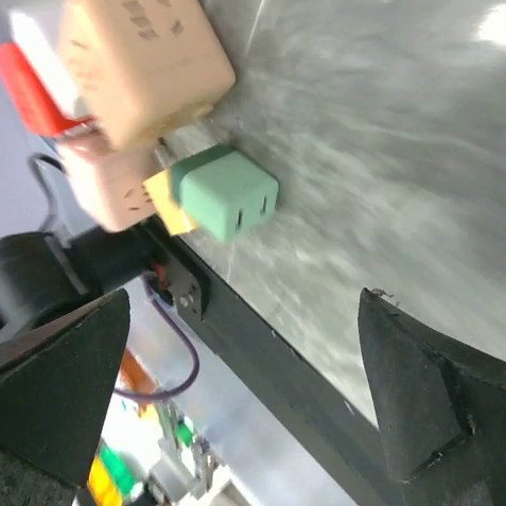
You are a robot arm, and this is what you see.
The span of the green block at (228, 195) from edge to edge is 0.045 m.
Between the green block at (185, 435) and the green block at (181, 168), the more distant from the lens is the green block at (185, 435).
